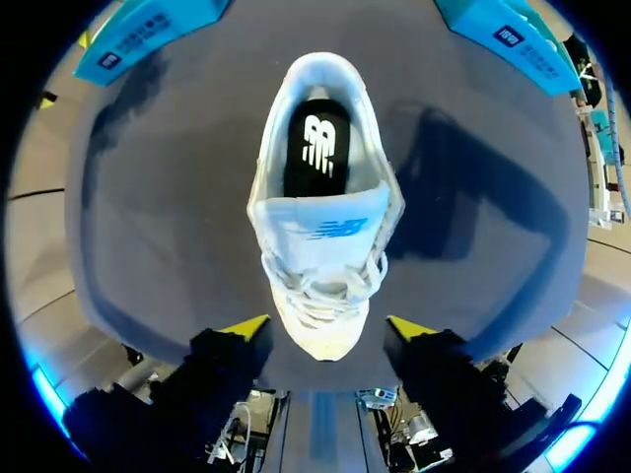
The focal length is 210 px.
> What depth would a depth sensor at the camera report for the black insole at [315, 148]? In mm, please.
~180 millimetres
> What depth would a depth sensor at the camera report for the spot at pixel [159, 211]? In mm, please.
~219 millimetres
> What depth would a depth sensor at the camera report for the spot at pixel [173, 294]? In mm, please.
~243 millimetres
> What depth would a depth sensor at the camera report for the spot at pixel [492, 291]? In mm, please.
~259 millimetres
